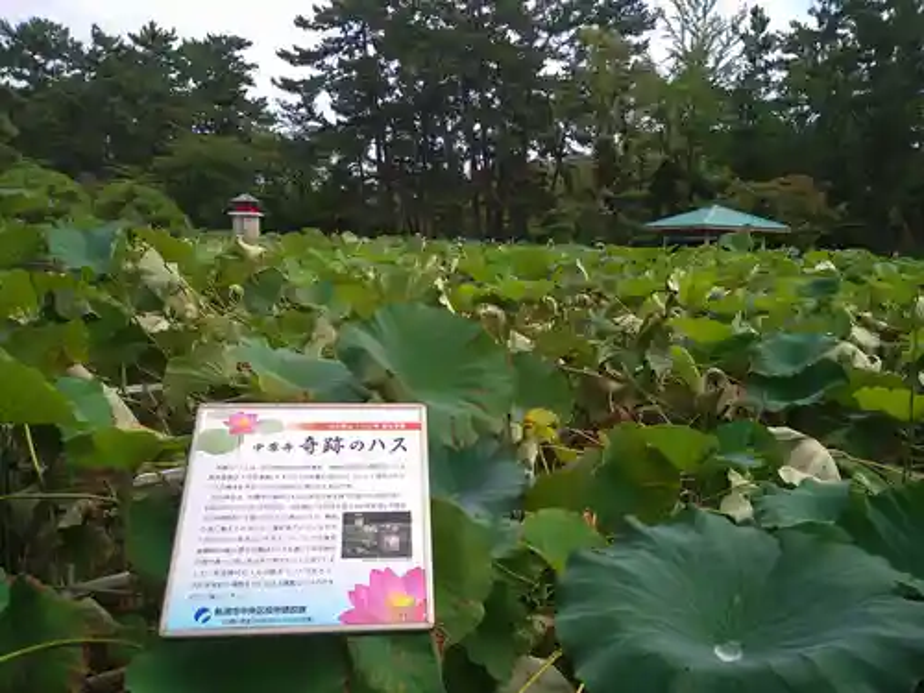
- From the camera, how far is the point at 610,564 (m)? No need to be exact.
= 2.9
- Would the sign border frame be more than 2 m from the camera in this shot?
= Yes.
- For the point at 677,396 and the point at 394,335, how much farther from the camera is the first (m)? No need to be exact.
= 1.1
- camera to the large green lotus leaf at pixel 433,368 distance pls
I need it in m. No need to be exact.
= 3.8
